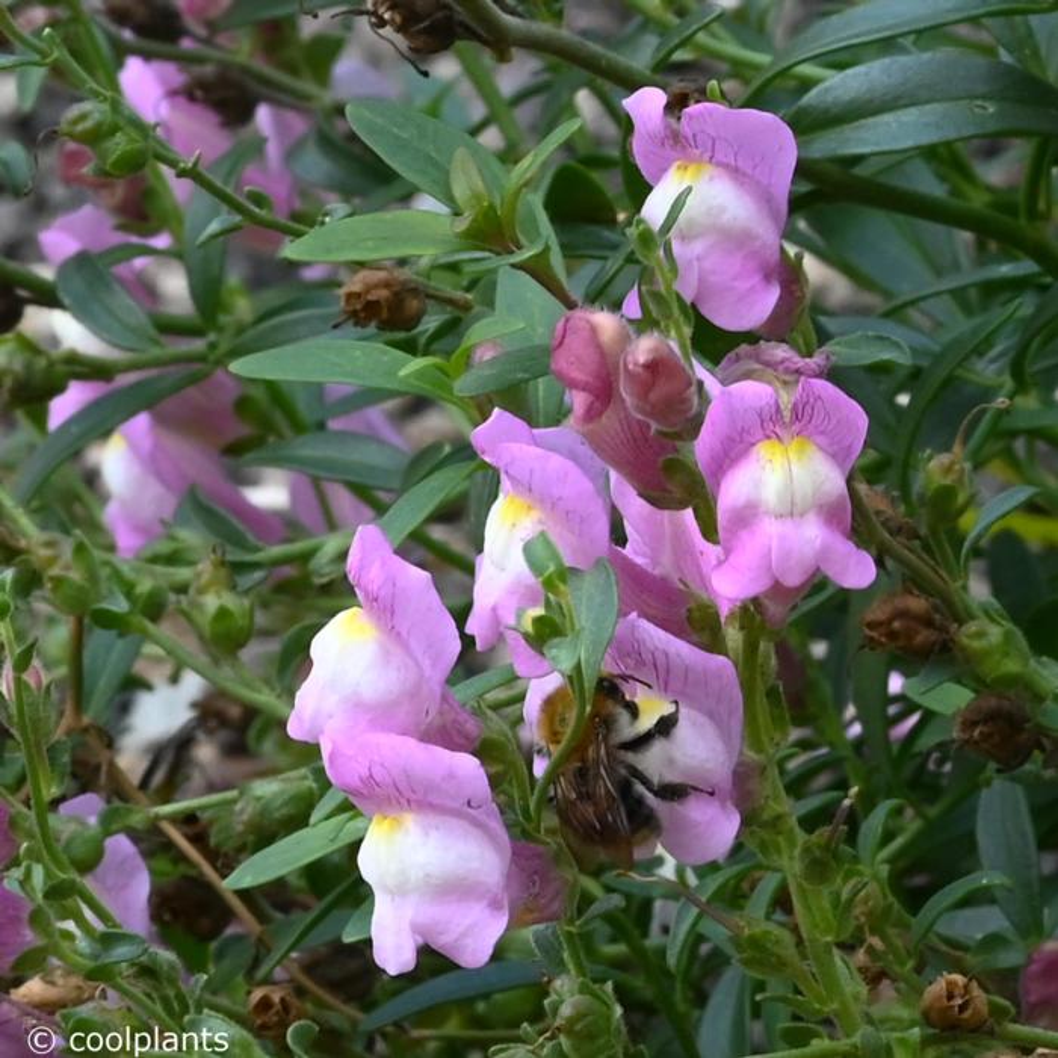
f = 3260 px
Looking through the camera, the brown seed capsule @ (998,730) is about 30.0 cm away.
At full length, the cluster of flowers @ (658,567) measures close to 7.5 cm.
The pink snapdragon flower @ (780,478) sits 25.8 cm from the camera.
The estimated length of the pink flower bud @ (605,399) is 1.6 cm.
